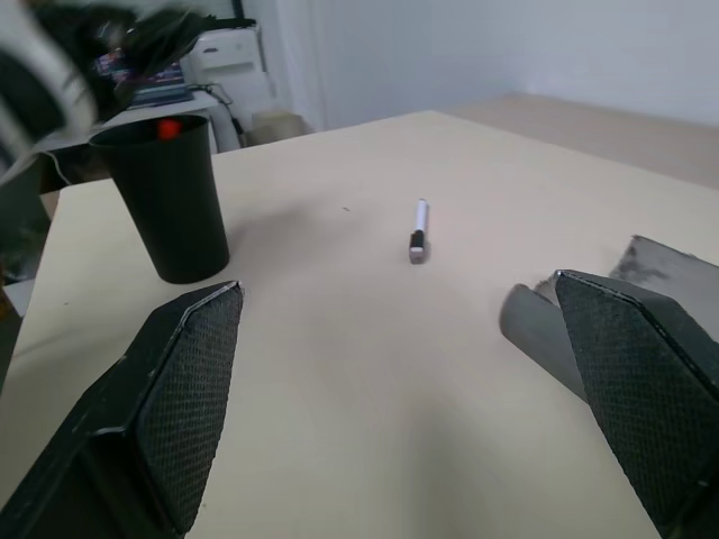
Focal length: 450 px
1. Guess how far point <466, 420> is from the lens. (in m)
The depth is 0.216 m.
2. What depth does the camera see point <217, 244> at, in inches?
Estimated at 13.8 in.
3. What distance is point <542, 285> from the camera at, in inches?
10.2 in.
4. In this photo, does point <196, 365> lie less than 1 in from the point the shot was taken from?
No.
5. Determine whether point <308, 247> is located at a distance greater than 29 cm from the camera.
Yes.
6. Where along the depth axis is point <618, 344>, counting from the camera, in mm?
That's 76 mm.
